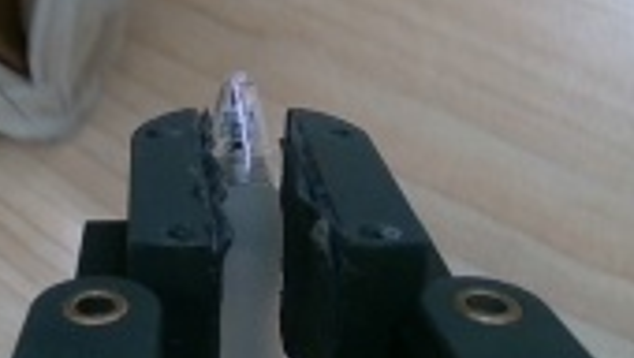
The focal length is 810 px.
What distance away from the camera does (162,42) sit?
0.187m

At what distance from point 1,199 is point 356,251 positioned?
11.1 centimetres

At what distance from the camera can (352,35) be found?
194 millimetres

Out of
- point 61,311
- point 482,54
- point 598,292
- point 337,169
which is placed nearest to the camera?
point 61,311

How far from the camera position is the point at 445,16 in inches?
7.82

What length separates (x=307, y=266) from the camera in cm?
8.7

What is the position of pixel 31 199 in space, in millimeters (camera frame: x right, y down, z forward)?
(-60, 4, 164)

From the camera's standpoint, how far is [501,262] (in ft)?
0.553

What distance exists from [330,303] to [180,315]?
0.014 meters

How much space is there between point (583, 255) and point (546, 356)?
0.108 m

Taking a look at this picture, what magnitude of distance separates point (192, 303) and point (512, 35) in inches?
5.54

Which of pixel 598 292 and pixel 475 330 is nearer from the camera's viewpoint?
pixel 475 330

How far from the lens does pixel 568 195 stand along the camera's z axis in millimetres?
178

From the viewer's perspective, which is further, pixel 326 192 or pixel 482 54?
pixel 482 54

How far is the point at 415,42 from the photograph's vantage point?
19.4 cm

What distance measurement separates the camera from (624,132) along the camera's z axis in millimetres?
187

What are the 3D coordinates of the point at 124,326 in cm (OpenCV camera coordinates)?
(-1.6, 1.2, 6.7)

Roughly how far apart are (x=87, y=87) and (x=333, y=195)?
9.8 cm

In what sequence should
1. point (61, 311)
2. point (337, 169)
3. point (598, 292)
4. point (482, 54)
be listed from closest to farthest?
point (61, 311) < point (337, 169) < point (598, 292) < point (482, 54)

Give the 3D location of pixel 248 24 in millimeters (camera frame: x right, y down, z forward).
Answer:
(-17, -37, 193)

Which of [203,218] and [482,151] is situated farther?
[482,151]

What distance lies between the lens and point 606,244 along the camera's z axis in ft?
0.568
